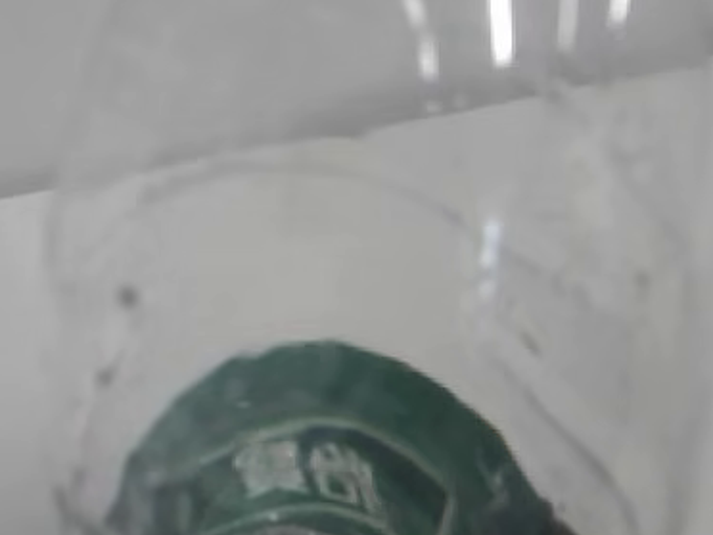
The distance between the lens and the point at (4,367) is 22.8 centimeters.
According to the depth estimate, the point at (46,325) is 24.5 centimeters from the camera.
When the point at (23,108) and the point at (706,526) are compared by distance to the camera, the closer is the point at (706,526).
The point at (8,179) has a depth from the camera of 30.6 centimeters.
